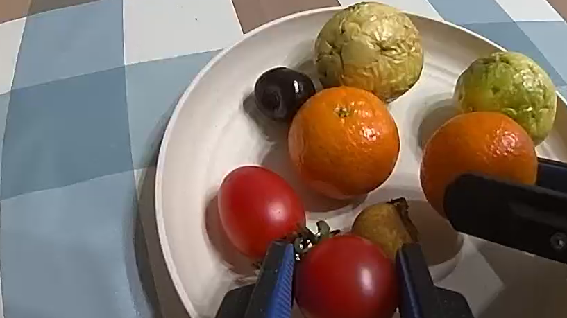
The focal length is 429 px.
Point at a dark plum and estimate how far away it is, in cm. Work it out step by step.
Location: (283, 92)
Endpoints: (263, 113), (299, 71)
Size in pixels = sqrt((299 - 263)^2 + (113 - 71)^2) = 55 px
Actual size ≈ 2.4 cm
Depth = focal length * actual size / size in pixels = 429 * 2.4 / 55 = 18.7 cm
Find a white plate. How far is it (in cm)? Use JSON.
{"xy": [203, 125], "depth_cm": 17.1}
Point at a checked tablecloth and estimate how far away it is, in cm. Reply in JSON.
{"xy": [78, 56], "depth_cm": 19.9}
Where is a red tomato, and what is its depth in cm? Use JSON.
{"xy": [347, 286], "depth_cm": 11.0}
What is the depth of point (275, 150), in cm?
18.5
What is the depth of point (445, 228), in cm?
18.0
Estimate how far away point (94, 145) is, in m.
0.171
